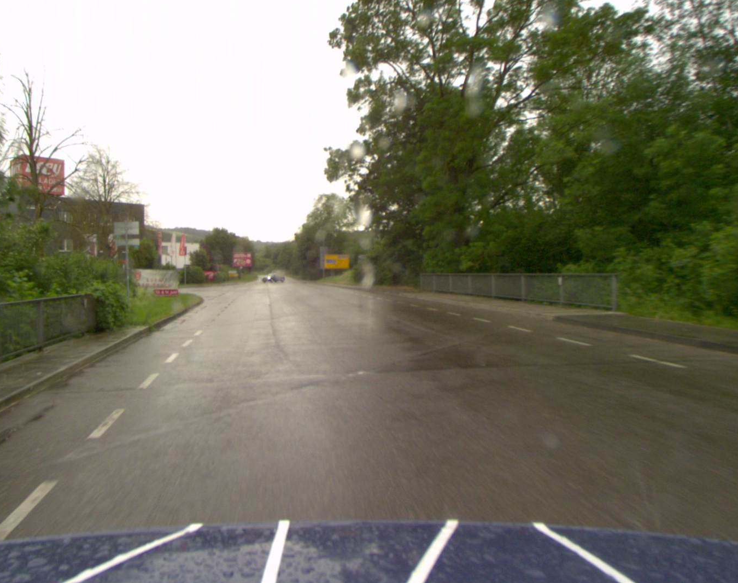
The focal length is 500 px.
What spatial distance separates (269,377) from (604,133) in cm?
1807

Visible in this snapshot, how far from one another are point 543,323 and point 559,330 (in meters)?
1.26

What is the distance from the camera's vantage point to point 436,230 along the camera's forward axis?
27.0 m

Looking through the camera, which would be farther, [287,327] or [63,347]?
[287,327]

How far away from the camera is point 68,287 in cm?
1437

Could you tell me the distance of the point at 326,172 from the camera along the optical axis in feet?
105

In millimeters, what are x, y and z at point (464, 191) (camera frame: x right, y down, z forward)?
(4839, -5456, 27979)

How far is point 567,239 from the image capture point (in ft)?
92.1

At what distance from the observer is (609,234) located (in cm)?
2205

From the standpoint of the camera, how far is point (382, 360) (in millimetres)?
8938

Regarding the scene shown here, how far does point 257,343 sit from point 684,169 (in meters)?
15.3

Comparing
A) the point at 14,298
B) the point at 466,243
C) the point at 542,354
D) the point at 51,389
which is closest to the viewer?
the point at 51,389

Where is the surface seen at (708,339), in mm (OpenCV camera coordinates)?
(6405, 913, 11017)

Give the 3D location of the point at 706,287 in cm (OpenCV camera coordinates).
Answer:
(720, -12, 1241)

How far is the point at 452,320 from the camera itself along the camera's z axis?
48.5ft

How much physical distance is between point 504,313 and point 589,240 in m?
6.77

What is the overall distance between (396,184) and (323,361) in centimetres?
2163

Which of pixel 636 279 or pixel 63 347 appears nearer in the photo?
pixel 63 347

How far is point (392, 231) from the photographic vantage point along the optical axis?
3320cm

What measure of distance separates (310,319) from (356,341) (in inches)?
202

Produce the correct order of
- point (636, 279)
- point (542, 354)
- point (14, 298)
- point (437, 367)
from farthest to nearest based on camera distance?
1. point (636, 279)
2. point (14, 298)
3. point (542, 354)
4. point (437, 367)

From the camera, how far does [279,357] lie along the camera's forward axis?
30.4ft
